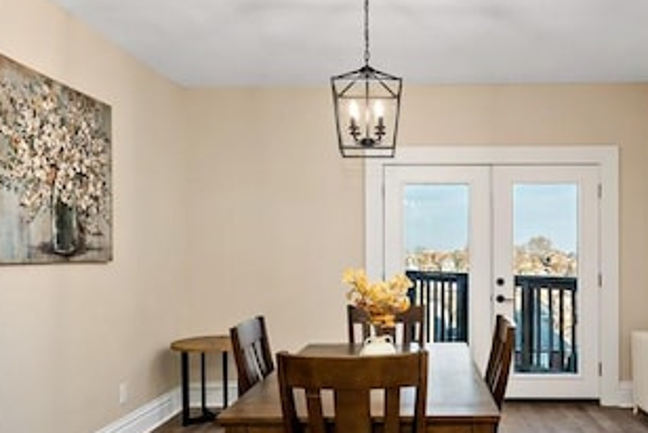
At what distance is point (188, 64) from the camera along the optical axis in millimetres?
5108

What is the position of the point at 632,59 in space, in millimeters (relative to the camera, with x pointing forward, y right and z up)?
(4693, 2174, 1103)

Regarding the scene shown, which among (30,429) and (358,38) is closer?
(30,429)

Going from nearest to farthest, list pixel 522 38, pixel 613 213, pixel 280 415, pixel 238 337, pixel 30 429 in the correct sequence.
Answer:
pixel 280 415
pixel 238 337
pixel 30 429
pixel 522 38
pixel 613 213

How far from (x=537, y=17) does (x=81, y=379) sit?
334 centimetres

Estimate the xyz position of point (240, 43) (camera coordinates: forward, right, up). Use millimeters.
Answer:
(4568, -507, 1095)

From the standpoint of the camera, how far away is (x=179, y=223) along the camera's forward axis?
5632mm

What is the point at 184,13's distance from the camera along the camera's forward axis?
4062 mm

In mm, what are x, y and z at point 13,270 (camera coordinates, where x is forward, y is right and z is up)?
(3500, -1477, -271)

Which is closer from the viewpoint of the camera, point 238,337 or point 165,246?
point 238,337

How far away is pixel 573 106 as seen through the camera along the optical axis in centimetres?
538

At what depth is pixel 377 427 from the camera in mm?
2105

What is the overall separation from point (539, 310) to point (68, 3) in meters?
3.87

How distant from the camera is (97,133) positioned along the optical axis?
436 cm

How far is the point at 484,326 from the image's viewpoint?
17.5ft

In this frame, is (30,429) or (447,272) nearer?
(30,429)

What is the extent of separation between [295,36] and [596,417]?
342 centimetres

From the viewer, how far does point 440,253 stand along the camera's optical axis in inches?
215

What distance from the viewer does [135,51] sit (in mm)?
4828

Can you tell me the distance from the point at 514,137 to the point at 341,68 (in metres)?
1.50

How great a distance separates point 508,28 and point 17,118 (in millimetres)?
2710

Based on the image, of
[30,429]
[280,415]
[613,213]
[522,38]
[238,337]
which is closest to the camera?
[280,415]

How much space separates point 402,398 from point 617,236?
140 inches
